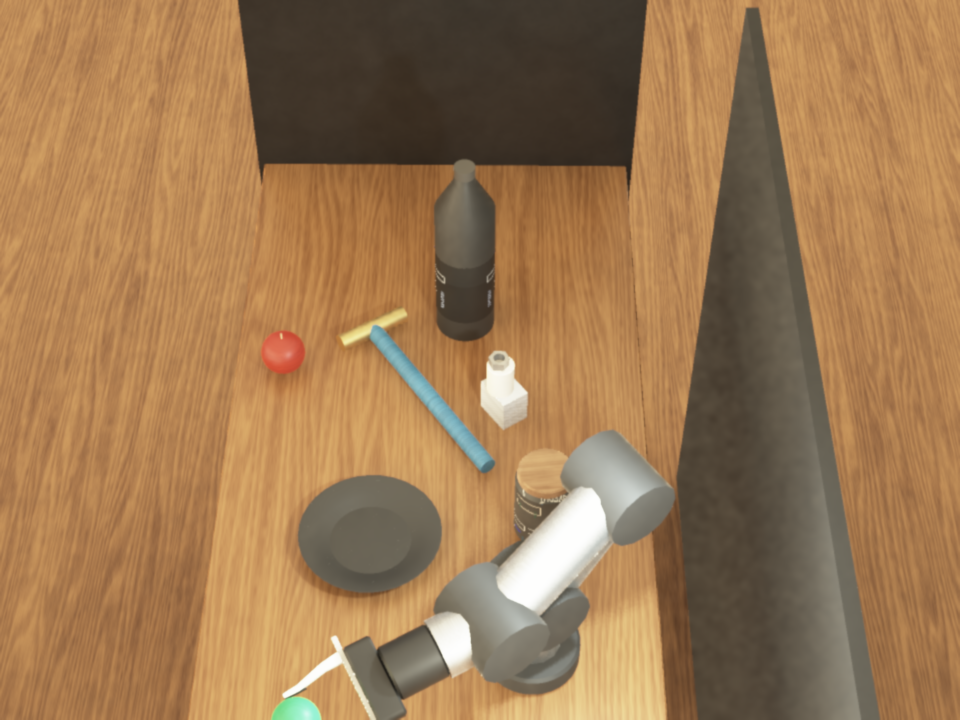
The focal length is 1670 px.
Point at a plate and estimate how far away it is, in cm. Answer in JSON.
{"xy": [369, 533], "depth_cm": 227.3}
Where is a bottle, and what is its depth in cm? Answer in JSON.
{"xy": [465, 256], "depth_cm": 238.0}
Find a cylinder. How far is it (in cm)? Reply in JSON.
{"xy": [500, 381], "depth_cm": 233.9}
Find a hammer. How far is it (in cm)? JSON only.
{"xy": [415, 380], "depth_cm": 243.0}
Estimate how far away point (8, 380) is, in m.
3.608
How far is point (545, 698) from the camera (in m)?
2.109
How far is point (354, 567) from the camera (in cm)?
223.6
